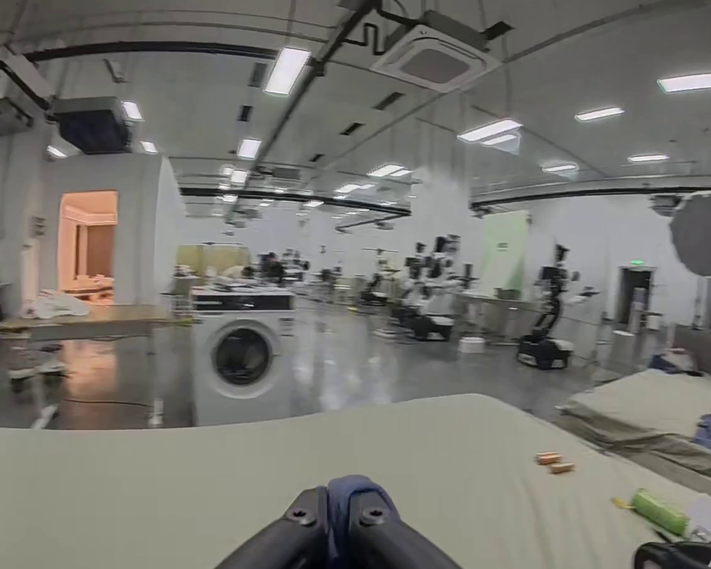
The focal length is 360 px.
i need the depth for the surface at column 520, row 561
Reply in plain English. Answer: Depth: 0.43 m.
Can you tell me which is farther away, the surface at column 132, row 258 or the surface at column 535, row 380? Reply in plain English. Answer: The surface at column 132, row 258 is further away.
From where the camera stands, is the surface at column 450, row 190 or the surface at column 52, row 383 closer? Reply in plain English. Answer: That's the surface at column 52, row 383.
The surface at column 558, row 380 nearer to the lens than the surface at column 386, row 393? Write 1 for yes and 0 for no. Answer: 0
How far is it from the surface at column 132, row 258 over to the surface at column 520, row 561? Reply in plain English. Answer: That's roughly 6.87 m.
